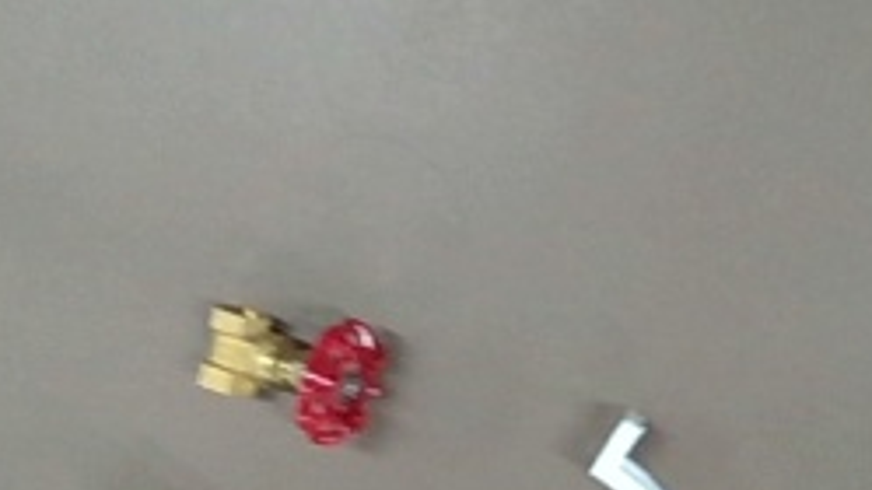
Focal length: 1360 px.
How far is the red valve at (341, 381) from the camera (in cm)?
53.5
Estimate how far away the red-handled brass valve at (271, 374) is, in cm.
55.7
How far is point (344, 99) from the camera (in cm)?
56.8
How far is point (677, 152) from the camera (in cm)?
54.6
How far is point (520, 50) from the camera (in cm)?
55.5
